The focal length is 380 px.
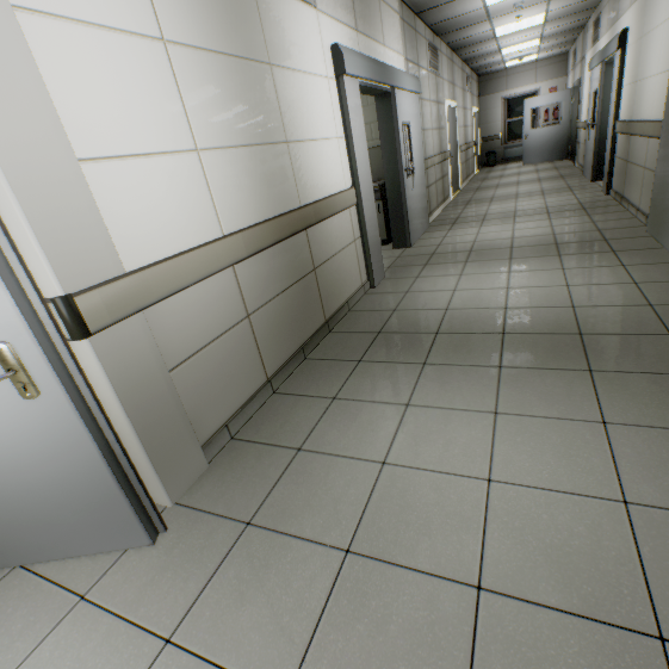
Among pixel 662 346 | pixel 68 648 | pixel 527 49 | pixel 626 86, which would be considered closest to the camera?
pixel 68 648

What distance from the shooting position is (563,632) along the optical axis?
116 cm

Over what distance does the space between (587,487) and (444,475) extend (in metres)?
0.58

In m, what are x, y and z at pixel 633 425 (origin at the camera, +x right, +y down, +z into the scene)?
(1.46, 0.44, 1.85)

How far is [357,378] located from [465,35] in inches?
357

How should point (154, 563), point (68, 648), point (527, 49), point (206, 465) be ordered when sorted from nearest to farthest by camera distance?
point (68, 648)
point (154, 563)
point (206, 465)
point (527, 49)

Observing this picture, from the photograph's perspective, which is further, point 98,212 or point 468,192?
point 468,192

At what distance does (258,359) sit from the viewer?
2.63 metres

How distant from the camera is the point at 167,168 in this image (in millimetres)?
1949

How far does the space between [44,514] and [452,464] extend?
5.99 feet

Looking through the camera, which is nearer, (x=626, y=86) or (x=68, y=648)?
(x=68, y=648)

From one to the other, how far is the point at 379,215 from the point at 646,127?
3444 mm

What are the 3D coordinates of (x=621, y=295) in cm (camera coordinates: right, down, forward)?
(236, -32, 313)

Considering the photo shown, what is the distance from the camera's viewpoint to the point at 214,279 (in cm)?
225

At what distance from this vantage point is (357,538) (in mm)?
1578

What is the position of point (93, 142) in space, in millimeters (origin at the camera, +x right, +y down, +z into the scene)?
(-1010, -804, 1614)

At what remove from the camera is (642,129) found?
15.7ft

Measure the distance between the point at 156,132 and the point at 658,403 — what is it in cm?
287

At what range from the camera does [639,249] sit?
3993mm

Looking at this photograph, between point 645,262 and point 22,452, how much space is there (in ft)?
15.9

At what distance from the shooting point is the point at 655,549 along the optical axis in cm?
132

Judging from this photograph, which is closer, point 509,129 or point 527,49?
point 527,49

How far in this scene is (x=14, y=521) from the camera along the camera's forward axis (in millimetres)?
1626
